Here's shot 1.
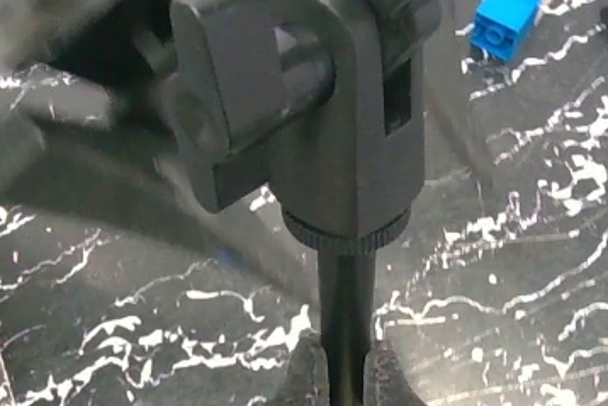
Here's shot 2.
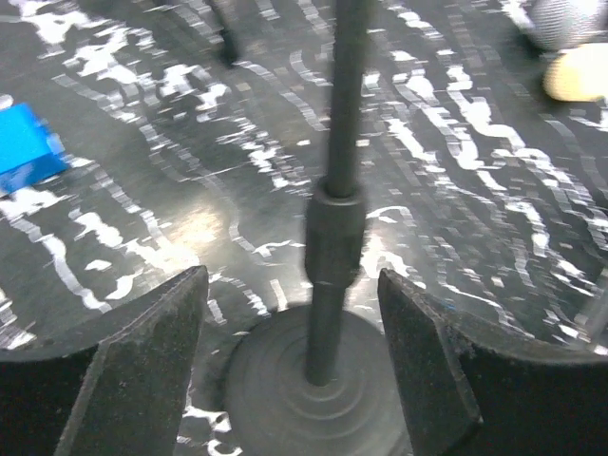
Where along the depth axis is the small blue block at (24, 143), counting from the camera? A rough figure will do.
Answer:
21 cm
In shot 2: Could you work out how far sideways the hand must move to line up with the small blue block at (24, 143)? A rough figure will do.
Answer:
15 cm left
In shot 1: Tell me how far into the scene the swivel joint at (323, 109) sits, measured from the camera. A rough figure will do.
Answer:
10 cm
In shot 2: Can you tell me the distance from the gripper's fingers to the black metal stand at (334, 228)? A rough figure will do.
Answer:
3 cm
